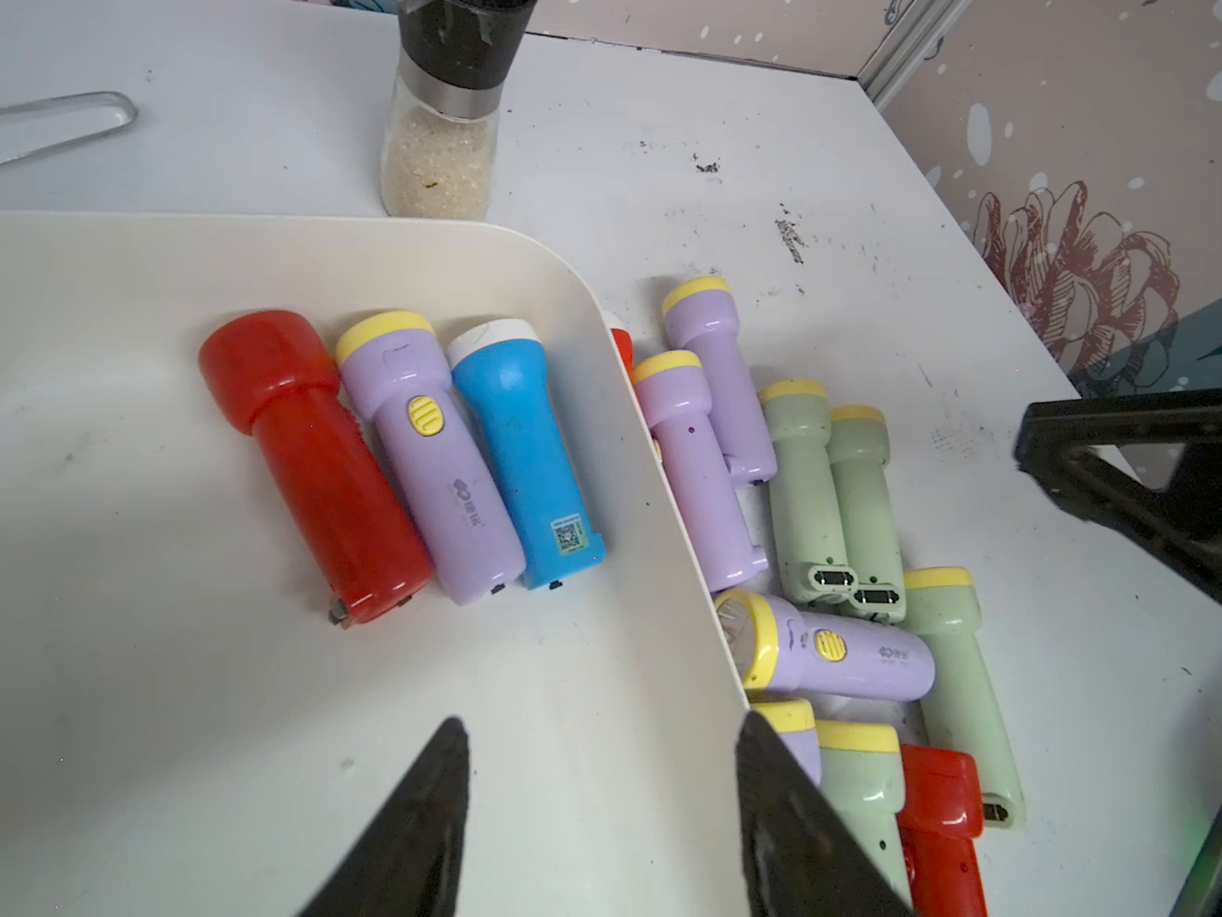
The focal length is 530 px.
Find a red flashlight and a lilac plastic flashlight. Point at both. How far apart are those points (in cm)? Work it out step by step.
Red flashlight: at (265, 360), depth ~ 20.7 cm
Lilac plastic flashlight: at (396, 374), depth ~ 22.5 cm
Offset across the image ~ 4.5 cm
Depth offset = 22.5 - 20.7 = 1.8 cm
Total distance = sqrt(offset across the image**2 + depth offset**2) = sqrt(4.5**2 + 1.8**2) = 4.8 cm
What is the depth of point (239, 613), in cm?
20.6
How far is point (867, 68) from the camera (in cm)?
69.7
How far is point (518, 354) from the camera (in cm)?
24.8
